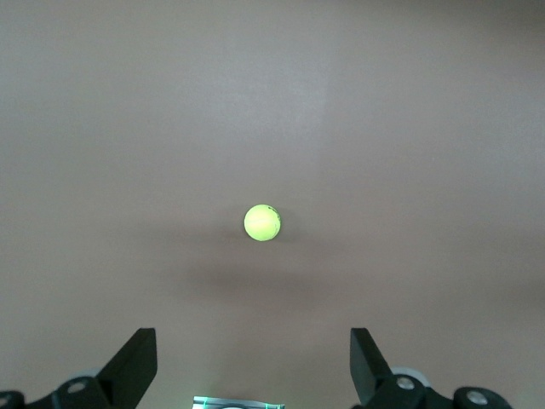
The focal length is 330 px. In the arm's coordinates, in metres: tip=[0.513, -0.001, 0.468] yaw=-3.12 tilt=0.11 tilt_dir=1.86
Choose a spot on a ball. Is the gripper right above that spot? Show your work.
Ball: pixel (262, 223)
Spot straight below the gripper: (262, 192)
Offset right in the image ~ 0.001 m
Offset up in the image ~ -0.048 m
Image right, in the arm's axes = (cos(yaw), sin(yaw)) = (cos(-3.12), sin(-3.12)) = (-1.000, -0.022)
Image up, in the arm's axes = (-sin(yaw), cos(yaw)) = (0.022, -1.000)
Move = offset right * image right + offset up * image up = 0.001 * (-1.000, -0.022) + (-0.048) * (0.022, -1.000) = (-0.002, 0.048) m
New position = tip + move = (0.513, -0.001) + (-0.002, 0.048) = (0.511, 0.047) m
Distance to move = sqrt((-0.002)**2 + 0.048**2) = 0.048 m
Lined up (within 0.02 m)? 0.048 >= 0.02, so no
